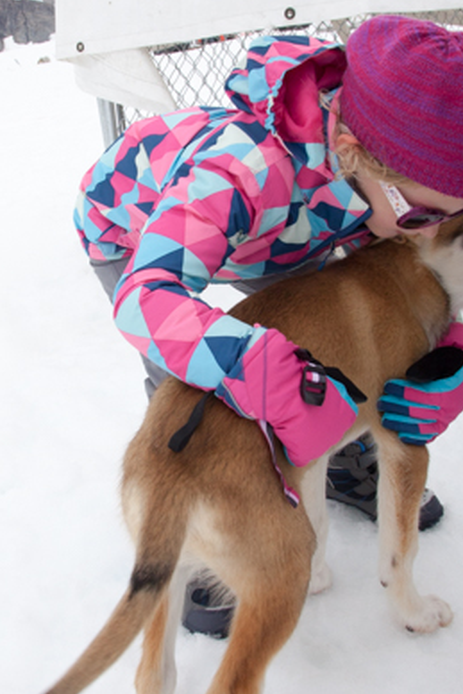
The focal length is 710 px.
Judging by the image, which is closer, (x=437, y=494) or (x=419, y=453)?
(x=419, y=453)

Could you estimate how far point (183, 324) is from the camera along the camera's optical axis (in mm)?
1384

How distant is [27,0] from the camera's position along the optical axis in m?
44.1

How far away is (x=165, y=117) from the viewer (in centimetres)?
205

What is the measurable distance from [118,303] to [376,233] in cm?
74

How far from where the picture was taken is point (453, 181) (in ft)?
4.63

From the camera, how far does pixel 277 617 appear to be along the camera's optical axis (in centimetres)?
143

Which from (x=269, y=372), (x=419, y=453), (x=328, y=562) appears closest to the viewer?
(x=269, y=372)

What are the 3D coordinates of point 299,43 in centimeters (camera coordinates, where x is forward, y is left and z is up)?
(178, -18, 78)

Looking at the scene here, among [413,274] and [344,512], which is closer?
[413,274]

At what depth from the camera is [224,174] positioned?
60.8 inches

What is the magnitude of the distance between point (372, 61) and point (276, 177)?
0.34 meters

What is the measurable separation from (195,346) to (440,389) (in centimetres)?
69

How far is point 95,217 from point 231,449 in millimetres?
1105

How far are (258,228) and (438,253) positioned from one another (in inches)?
20.6

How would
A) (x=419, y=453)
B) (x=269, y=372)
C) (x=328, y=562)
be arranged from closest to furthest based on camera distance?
(x=269, y=372)
(x=419, y=453)
(x=328, y=562)

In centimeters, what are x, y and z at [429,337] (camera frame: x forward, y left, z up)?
(191, -52, 3)

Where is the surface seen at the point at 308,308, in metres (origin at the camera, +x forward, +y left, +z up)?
(1.69, -0.18, 0.09)

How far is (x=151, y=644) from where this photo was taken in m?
1.63

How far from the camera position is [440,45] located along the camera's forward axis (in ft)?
4.42

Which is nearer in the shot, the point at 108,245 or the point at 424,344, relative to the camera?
the point at 424,344

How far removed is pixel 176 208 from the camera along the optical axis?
1498mm

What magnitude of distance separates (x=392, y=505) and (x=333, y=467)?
58 cm
